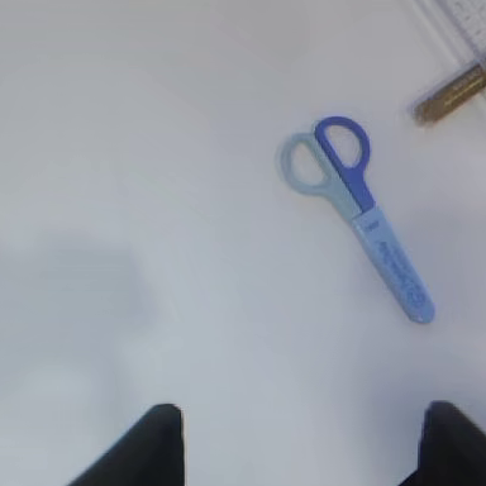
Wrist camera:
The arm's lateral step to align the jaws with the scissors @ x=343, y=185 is 1 in to the right.
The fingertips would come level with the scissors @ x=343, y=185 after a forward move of 9 in.
